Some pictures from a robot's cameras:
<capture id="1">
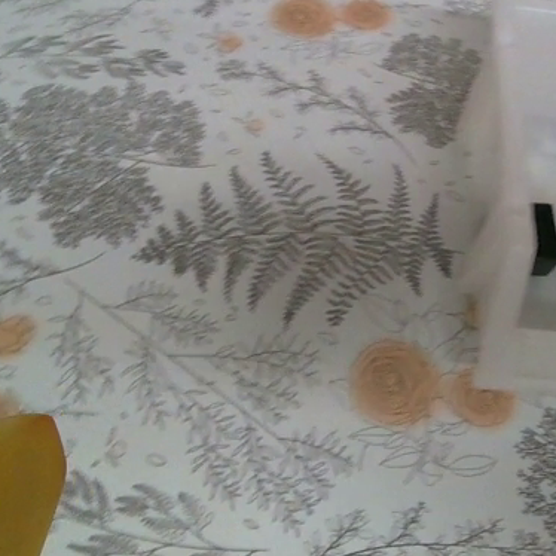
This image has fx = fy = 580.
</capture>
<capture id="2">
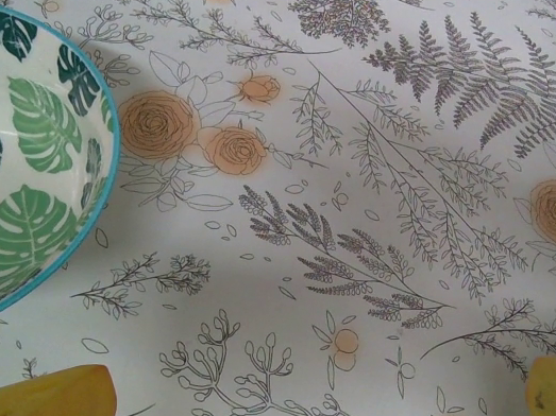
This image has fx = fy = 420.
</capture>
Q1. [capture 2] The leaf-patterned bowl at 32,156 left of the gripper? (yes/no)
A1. Yes

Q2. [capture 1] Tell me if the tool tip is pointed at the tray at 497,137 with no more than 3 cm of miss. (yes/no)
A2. No

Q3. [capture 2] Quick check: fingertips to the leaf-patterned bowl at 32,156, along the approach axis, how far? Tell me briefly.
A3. The leaf-patterned bowl at 32,156: 10.1 cm.

